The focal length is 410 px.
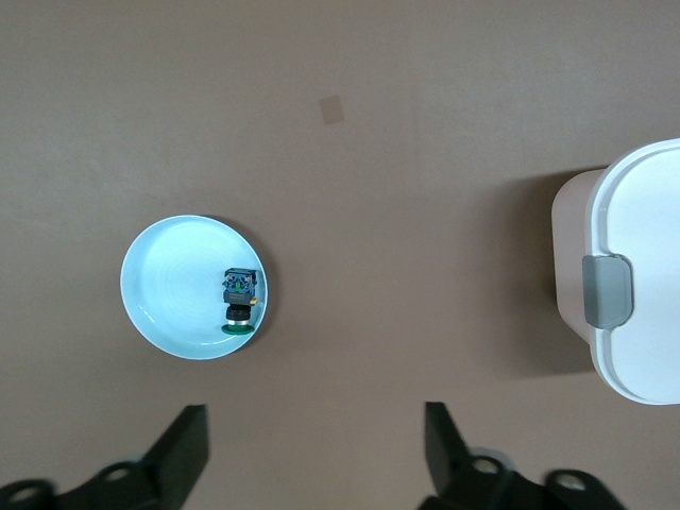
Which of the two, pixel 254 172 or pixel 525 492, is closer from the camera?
pixel 525 492

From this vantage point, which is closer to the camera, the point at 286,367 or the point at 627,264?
the point at 627,264

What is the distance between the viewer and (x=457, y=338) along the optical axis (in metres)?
0.527

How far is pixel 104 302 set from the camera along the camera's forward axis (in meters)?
0.539

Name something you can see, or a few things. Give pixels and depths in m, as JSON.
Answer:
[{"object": "light blue plate", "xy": [175, 289], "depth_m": 0.530}]

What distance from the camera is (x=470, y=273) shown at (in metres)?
0.512

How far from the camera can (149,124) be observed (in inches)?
19.53

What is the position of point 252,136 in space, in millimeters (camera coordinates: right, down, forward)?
(-109, -148, 493)

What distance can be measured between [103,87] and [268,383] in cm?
42.1

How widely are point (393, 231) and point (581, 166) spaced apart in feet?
0.767

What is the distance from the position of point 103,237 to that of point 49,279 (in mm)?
98

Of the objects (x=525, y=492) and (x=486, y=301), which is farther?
(x=486, y=301)

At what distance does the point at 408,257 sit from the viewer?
20.13 inches

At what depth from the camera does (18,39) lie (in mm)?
486

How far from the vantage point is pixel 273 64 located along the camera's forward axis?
1.568ft

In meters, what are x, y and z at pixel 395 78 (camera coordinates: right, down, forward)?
(0.061, -0.210, 0.475)

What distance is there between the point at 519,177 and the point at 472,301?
0.524 feet

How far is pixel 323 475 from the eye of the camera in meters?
0.571
